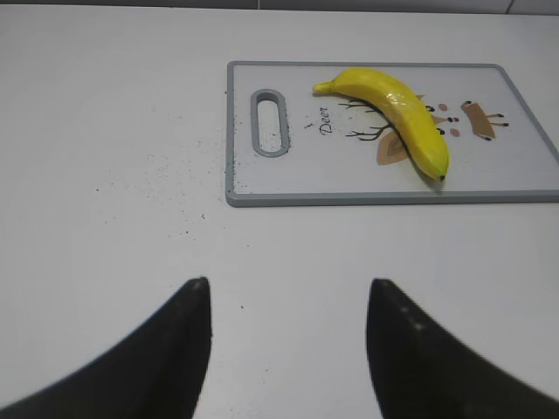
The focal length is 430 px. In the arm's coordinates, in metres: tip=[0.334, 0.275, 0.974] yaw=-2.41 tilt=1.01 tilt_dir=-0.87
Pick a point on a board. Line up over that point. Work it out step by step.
Board: pixel (253, 188)
Spot straight below the gripper: below the image
Gap right in the image ≈ -0.019 m
Gap up in the image ≈ 0.215 m
Image right, in the arm's axes = (cos(yaw), sin(yaw)) = (cos(-2.41), sin(-2.41)) = (-0.744, -0.668)
Image up, in the arm's axes = (-sin(yaw), cos(yaw)) = (0.668, -0.744)
Move = gap right · image right + gap up · image up = -0.019 · (-0.744, -0.668) + 0.215 · (0.668, -0.744) = (0.158, -0.147) m
New position = tip + move = (0.334, 0.275) + (0.158, -0.147) = (0.492, 0.128) m
Distance to move = √(0.158² + (-0.147)²) = 0.216 m
Lined up already (within 0.02 m)? 0.216 ≥ 0.02, so no
